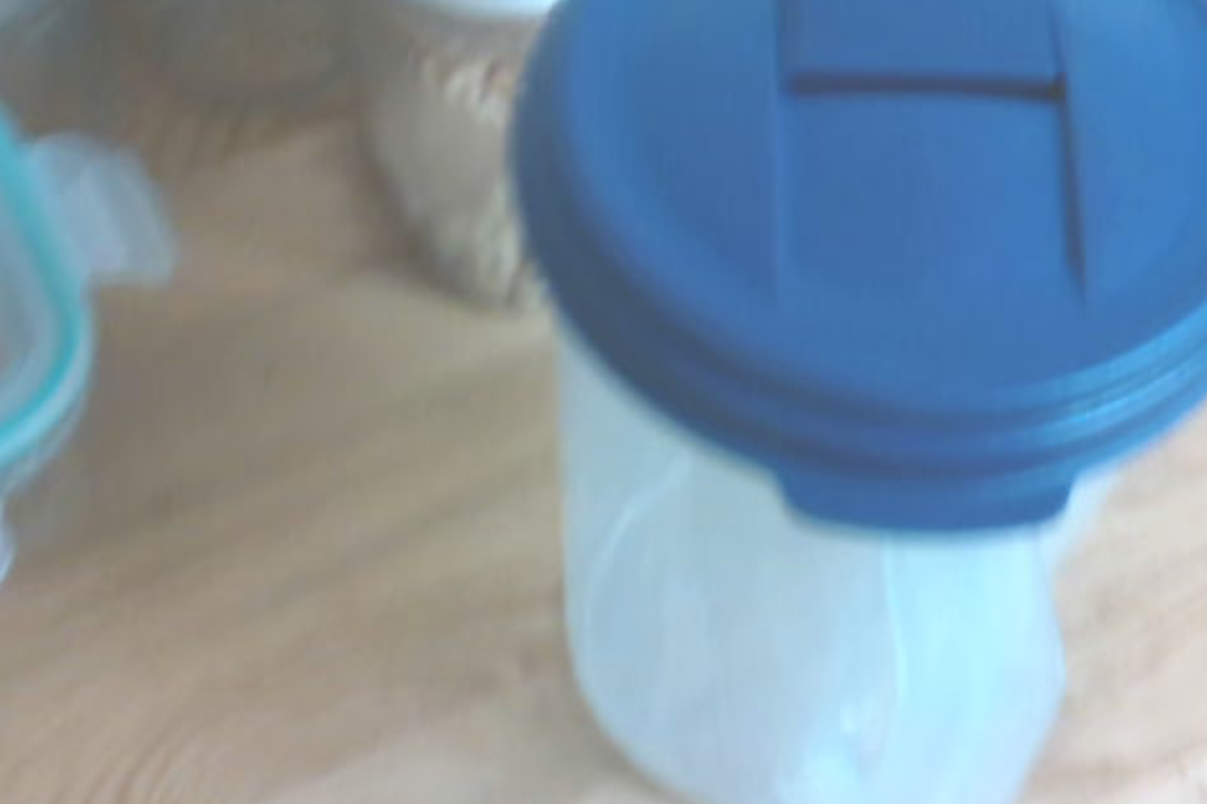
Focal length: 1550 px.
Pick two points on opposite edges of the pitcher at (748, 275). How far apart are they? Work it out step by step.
True span ≈ 11.1 cm
Endpoints: (515, 157), (1117, 463)
Span in pixels = √((1117 − 515)² + (463 − 157)²) = 675 px
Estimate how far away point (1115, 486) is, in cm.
48.2
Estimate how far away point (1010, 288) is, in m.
0.241
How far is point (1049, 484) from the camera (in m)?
0.241
